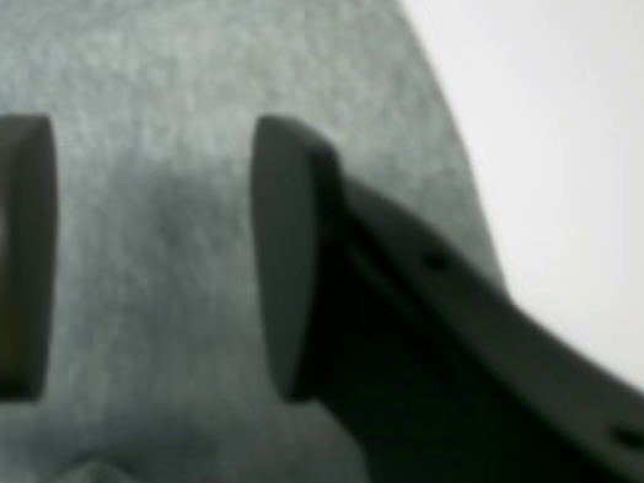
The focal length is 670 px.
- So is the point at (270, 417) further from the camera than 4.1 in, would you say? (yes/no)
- yes
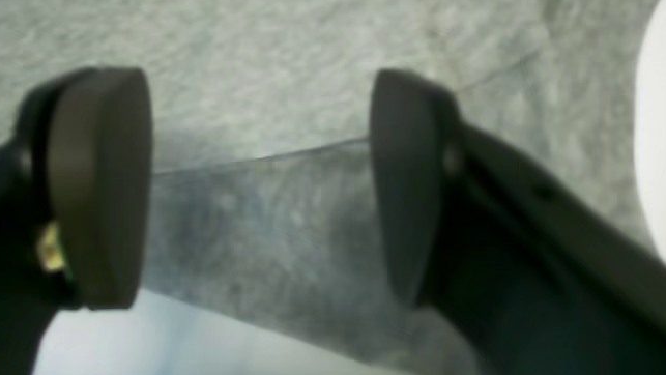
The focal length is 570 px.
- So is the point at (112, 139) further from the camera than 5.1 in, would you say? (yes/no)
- no
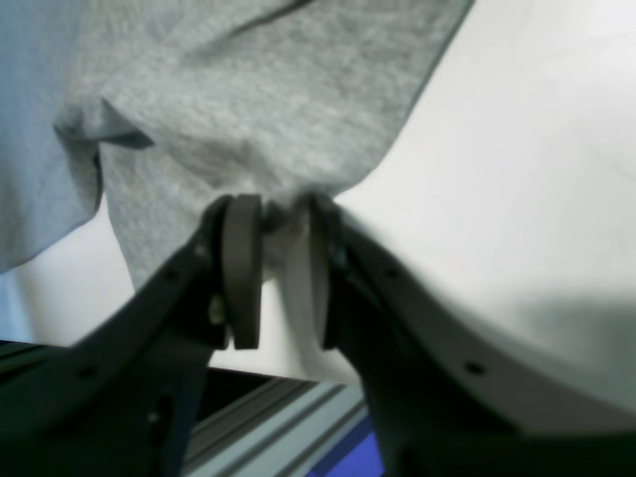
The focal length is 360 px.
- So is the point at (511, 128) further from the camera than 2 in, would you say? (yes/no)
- yes
